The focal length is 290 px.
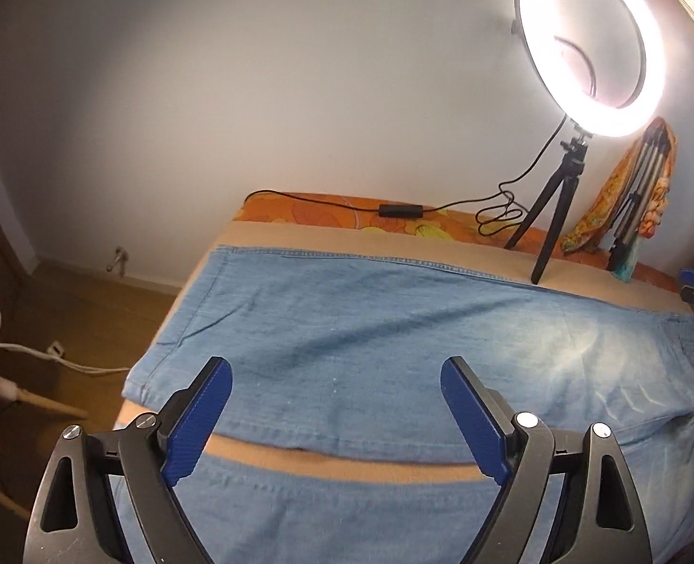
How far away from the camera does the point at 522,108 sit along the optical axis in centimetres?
30.4

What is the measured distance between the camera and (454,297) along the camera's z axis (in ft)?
1.021

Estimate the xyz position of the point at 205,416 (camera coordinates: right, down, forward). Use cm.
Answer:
(-4.5, 4.3, 8.0)

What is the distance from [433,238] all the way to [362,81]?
9.25 inches

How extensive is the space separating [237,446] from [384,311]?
186mm

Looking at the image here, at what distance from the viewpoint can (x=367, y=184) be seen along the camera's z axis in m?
0.437

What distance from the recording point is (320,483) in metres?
0.176

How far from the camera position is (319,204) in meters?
0.436

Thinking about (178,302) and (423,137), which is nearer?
(178,302)

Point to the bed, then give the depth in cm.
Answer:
(343,241), 36.9 cm

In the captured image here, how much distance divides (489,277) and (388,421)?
8.72 inches

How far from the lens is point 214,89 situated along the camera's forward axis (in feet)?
1.100

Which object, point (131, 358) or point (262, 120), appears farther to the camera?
point (131, 358)

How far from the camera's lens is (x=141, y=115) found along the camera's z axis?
35.9 cm

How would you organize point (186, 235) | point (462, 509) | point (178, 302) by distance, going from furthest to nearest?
point (186, 235) > point (178, 302) > point (462, 509)

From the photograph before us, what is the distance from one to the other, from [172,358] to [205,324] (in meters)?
0.050

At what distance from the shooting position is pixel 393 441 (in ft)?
0.664

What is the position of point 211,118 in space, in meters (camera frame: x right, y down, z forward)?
(-0.207, -0.253, 0.371)
